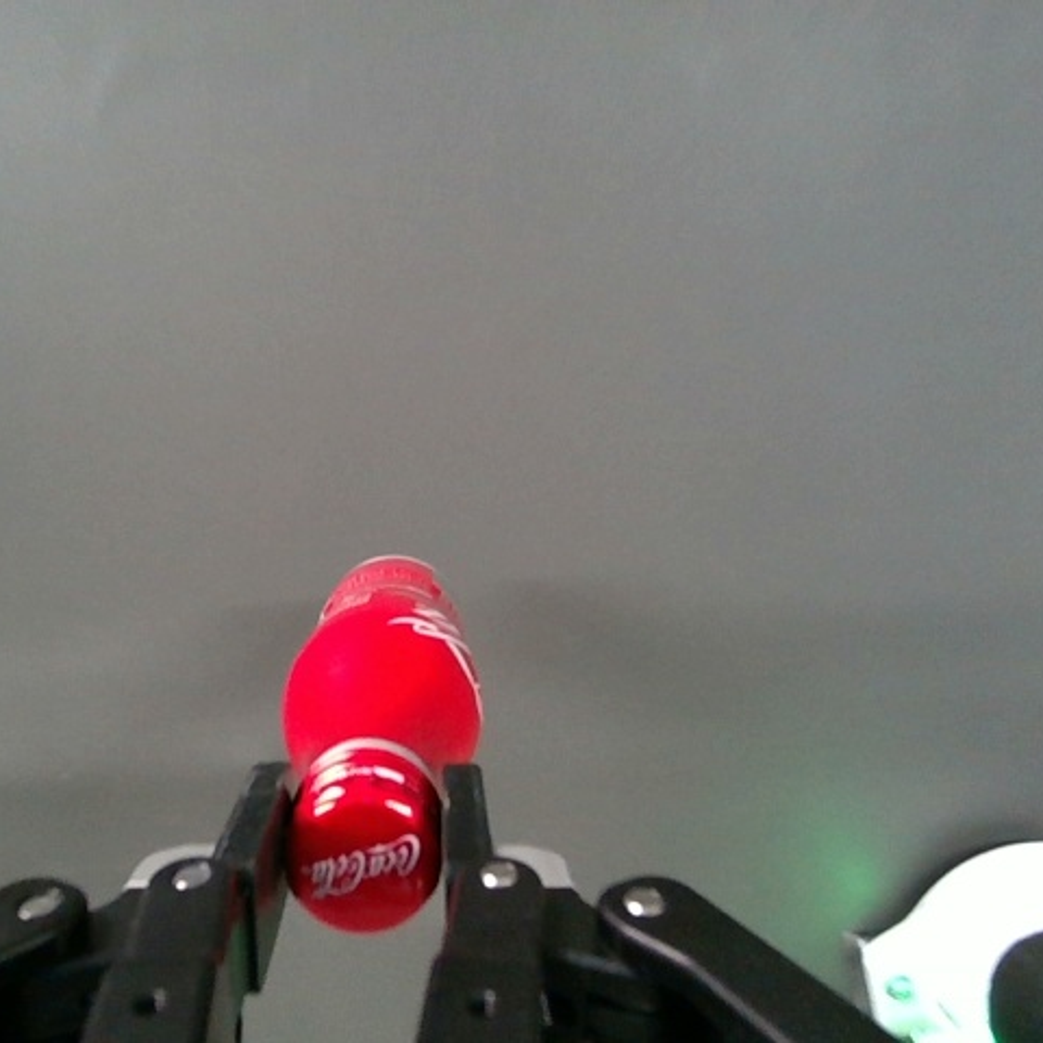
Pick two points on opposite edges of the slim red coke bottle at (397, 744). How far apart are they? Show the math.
Actual size ≈ 4.1 cm
Edges: (287, 744), (476, 744)
Size in the image = 476 - 287 = 189 px
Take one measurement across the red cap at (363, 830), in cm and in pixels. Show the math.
Actual size ≈ 3.1 cm
Edges: (363, 739), (363, 931)
Size in the image = 931 - 739 = 192 px
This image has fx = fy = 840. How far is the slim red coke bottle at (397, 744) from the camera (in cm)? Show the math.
Distance from the camera = focal length × actual size / size in the image = 840 × 4.1 / 189 = 18.2 cm
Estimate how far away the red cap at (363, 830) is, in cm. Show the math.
Distance from the camera = focal length × actual size / size in the image = 840 × 3.1 / 192 = 13.6 cm
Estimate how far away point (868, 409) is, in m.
0.425
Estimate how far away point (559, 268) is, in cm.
40.5
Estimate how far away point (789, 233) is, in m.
0.403
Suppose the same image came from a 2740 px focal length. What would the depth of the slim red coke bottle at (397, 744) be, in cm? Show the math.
Distance from the camera = focal length × actual size / size in the image = 2740 × 4.1 / 189 = 59.4 cm
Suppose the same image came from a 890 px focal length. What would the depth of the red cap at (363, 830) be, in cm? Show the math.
Distance from the camera = focal length × actual size / size in the image = 890 × 3.1 / 192 = 14.4 cm
